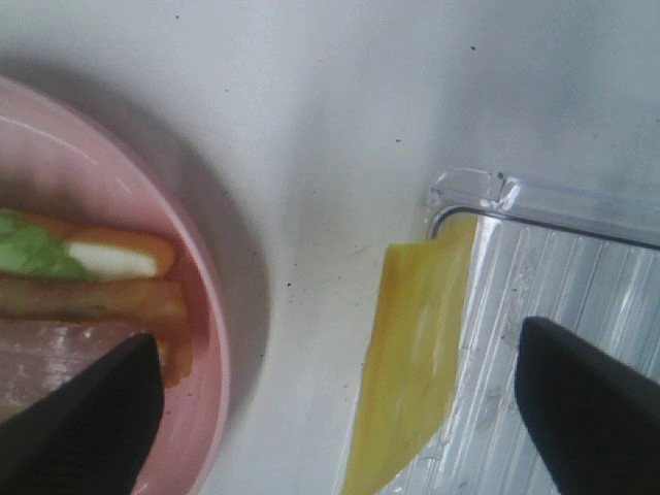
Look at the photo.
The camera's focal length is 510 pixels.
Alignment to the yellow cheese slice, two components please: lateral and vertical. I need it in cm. right 2.7 centimeters, then down 3.5 centimeters
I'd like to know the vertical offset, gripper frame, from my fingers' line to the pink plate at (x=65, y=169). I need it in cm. up 2.1 centimeters
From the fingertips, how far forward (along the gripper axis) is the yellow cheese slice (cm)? 3.9 centimeters
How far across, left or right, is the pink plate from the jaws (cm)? left 10.0 centimeters
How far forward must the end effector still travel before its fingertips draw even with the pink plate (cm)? 9.7 centimeters
